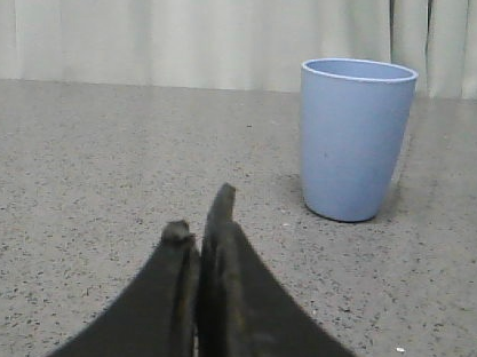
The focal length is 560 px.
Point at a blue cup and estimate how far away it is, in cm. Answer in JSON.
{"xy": [355, 137], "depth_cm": 37.1}
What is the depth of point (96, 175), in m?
0.463
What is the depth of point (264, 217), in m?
0.401
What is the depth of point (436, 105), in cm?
78.1
